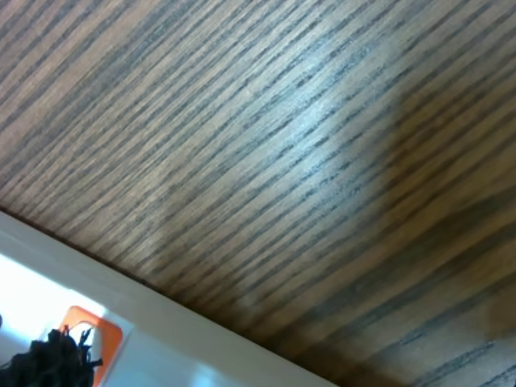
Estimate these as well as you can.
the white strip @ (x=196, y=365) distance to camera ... 0.10 m
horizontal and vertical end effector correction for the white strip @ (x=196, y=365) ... 0.03 m to the left; 0.01 m down
